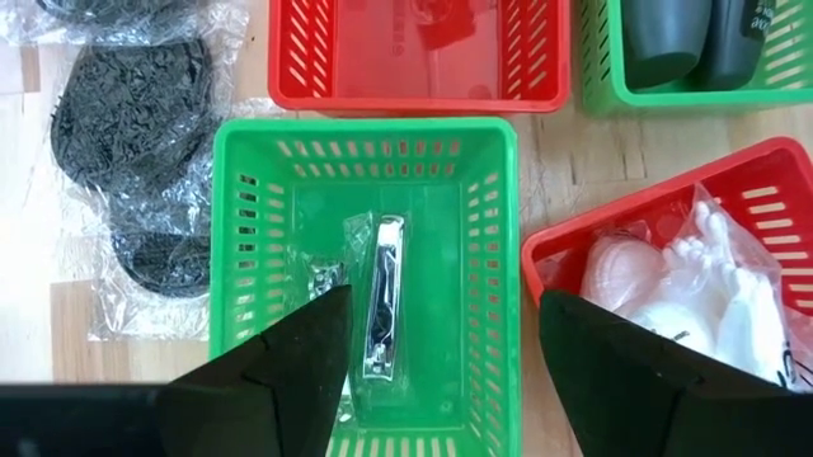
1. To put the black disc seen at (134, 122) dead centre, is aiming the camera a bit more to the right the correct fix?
no
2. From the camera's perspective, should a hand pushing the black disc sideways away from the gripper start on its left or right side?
right
